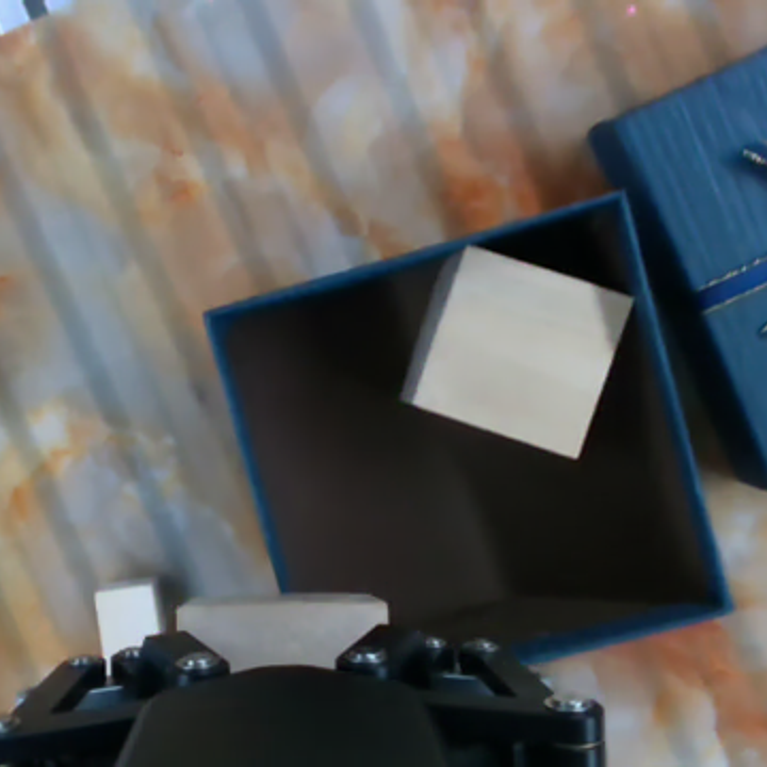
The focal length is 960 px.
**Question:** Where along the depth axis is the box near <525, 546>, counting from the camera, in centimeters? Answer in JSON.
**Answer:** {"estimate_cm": 39.7}

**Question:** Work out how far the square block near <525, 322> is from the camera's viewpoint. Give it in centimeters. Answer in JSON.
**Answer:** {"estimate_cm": 33.3}

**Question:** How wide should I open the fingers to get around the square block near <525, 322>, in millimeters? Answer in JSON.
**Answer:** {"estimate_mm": 64}

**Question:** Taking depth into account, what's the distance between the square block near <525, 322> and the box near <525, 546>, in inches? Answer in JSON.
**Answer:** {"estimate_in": 4.3}

